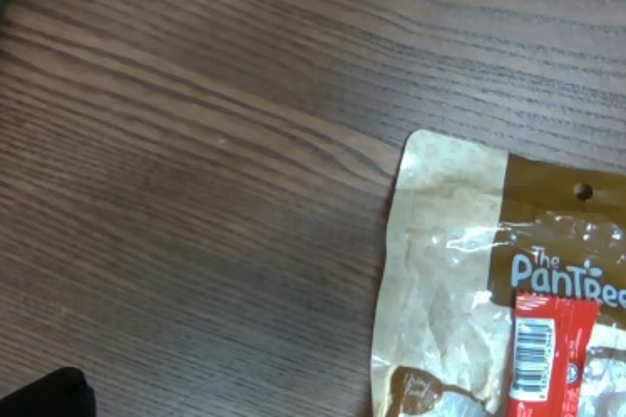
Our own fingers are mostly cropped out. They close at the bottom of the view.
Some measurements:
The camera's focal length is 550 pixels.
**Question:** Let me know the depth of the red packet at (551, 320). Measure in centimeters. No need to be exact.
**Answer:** Roughly 21 centimeters from the viewpoint.

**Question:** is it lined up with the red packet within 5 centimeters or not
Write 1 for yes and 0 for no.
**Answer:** 0

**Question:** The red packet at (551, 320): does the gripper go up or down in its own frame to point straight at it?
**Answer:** The gripper should go down.

